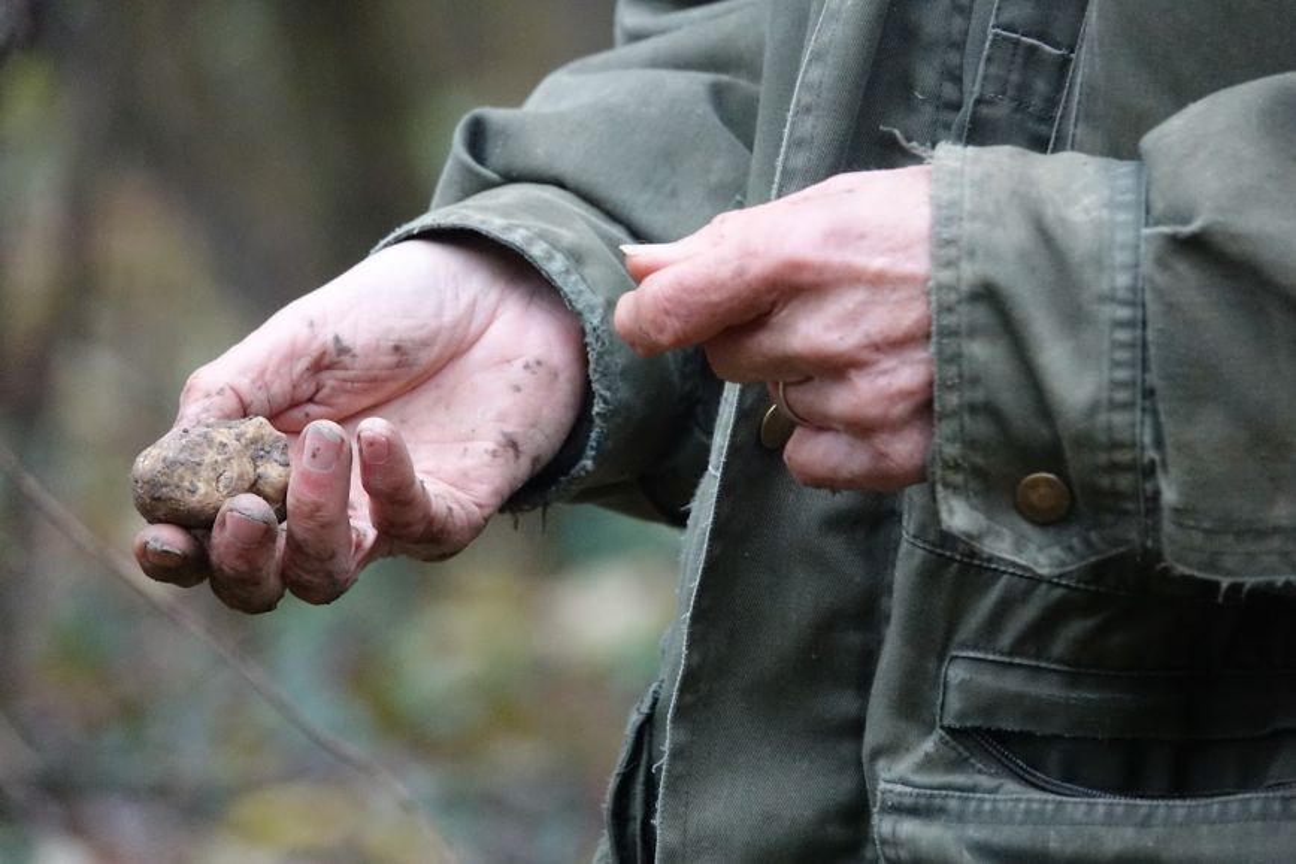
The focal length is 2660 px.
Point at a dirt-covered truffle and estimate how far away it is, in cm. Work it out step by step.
Location: (211, 470)
Endpoints: (135, 491), (287, 449)
Size in pixels = √((287 − 135)² + (491 − 449)²) = 158 px
Physical size ≈ 4.6 cm
Distance = focal length × physical size ÷ size in pixels = 2660 × 4.6 ÷ 158 = 77.4 cm
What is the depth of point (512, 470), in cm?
81.7
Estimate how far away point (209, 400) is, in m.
0.78
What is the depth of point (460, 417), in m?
0.82
